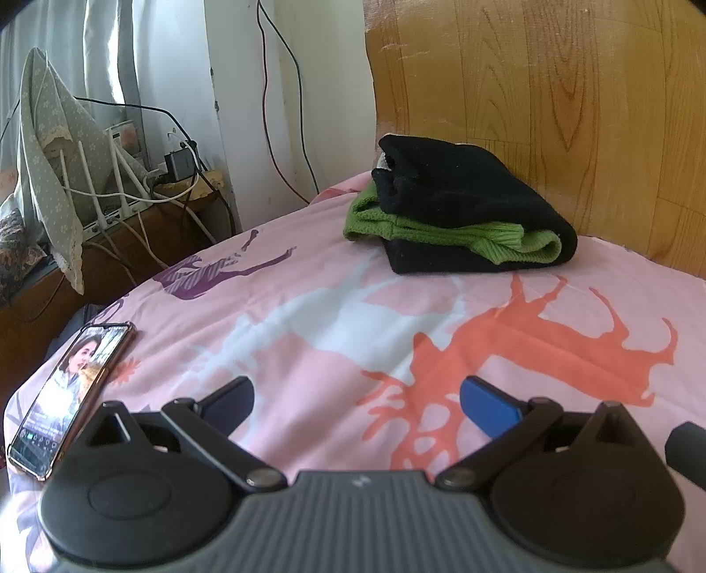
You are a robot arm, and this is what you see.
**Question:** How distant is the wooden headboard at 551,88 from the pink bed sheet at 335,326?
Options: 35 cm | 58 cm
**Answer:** 35 cm

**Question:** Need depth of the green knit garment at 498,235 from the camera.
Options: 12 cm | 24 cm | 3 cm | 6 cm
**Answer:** 24 cm

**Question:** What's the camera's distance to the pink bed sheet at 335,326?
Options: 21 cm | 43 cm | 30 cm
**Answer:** 21 cm

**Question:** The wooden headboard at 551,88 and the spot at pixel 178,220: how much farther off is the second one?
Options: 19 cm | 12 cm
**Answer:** 19 cm

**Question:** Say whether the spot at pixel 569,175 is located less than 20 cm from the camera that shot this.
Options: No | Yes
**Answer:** No

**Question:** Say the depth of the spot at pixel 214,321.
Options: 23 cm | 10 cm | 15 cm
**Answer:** 23 cm

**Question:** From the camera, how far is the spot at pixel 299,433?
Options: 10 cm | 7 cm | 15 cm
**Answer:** 15 cm

